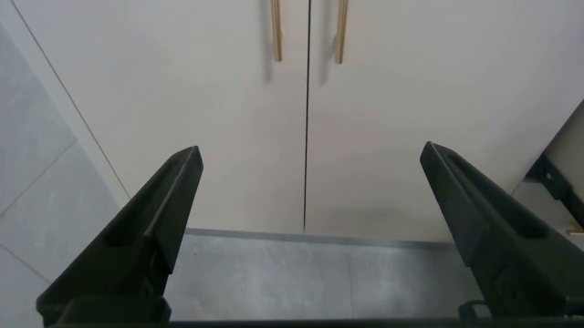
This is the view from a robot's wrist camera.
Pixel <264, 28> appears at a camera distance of 0.390 m.
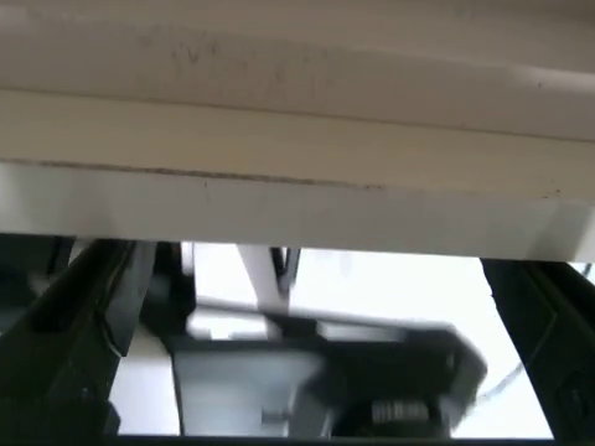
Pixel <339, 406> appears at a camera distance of 0.293 m.
